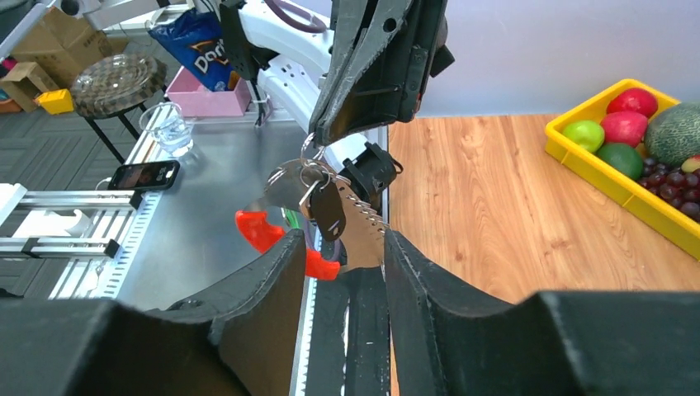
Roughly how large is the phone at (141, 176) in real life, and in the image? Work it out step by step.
Actual size ≈ 14.6 cm
Edge pixels: (111, 180), (176, 173)
Size in the image = √((176 - 111)² + (180 - 173)²) = 65 px
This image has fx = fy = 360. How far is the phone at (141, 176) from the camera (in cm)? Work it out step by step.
Depth = focal length × actual size / size in the image = 360 × 14.6 / 65 = 80.9 cm
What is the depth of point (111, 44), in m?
2.674
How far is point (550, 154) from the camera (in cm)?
69.4
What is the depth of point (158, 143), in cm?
76.9
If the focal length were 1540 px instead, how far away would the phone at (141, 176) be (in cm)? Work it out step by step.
Depth = focal length × actual size / size in the image = 1540 × 14.6 / 65 = 345.9 cm
